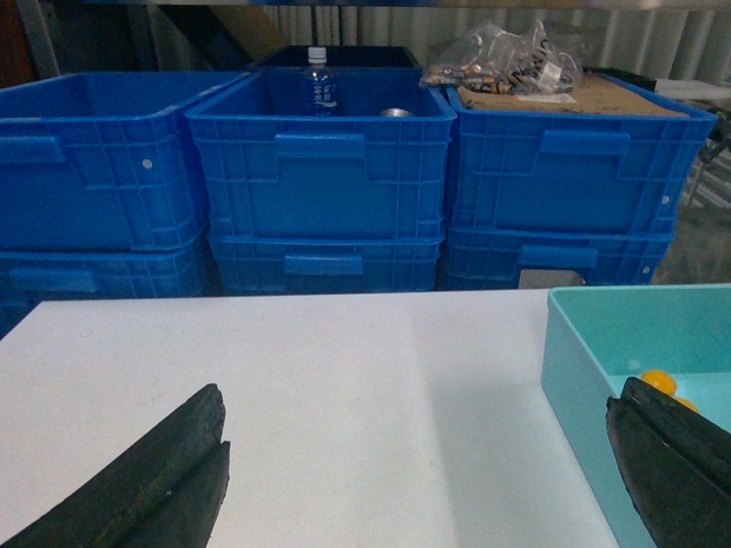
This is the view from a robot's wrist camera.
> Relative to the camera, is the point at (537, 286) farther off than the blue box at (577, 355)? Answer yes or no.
yes
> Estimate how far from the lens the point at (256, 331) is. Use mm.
532 millimeters
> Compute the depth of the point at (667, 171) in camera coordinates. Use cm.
59.2 centimeters
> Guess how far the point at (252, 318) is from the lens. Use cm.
55.3 centimeters
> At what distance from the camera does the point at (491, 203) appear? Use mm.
630 millimeters
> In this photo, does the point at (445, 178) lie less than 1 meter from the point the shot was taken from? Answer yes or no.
yes
